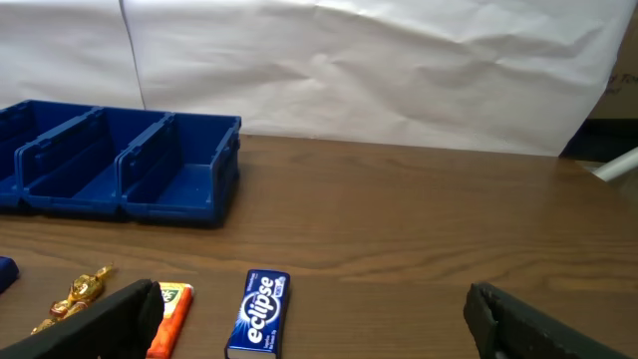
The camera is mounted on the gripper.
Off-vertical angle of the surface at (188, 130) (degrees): 4°
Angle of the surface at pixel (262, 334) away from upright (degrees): 84°
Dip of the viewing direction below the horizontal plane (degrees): 30°
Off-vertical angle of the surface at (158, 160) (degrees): 3°
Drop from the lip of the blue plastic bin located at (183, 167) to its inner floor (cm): 8.0 centimeters
